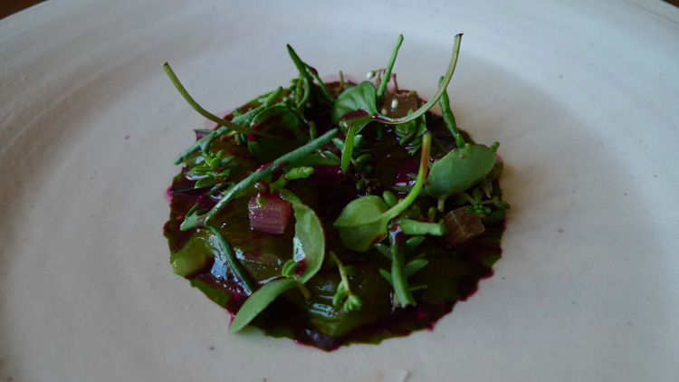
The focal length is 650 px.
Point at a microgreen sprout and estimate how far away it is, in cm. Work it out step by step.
Position in the image: (345, 288)
Edge pixels: (333, 252), (350, 310)
Apparent size = sqrt((350 - 333)^2 + (310 - 252)^2) = 60 px
Physical size: about 1.6 cm
Distance = focal length * physical size / apparent size = 650 * 1.6 / 60 = 17.3 cm
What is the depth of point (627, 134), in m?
0.22
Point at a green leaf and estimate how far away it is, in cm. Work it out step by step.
Position in the image: (253, 179)
Edge pixels: (179, 228), (335, 128)
Apparent size = sqrt((335 - 179)^2 + (228 - 128)^2) = 185 px
Physical size: about 5.2 cm
Distance = focal length * physical size / apparent size = 650 * 5.2 / 185 = 18.3 cm
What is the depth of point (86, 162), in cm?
22.7
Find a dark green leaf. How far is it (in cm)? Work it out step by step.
Position in the image: (308, 240)
Edge pixels: (304, 205), (311, 276)
Apparent size = sqrt((311 - 304)^2 + (276 - 205)^2) = 71 px
Physical size: about 1.9 cm
Distance = focal length * physical size / apparent size = 650 * 1.9 / 71 = 17.4 cm
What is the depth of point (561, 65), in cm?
24.6
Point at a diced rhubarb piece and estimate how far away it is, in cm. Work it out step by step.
Position in the image: (269, 214)
Edge pixels: (249, 214), (289, 216)
Apparent size = sqrt((289 - 249)^2 + (216 - 214)^2) = 40 px
Physical size: about 1.1 cm
Distance = focal length * physical size / apparent size = 650 * 1.1 / 40 = 17.9 cm
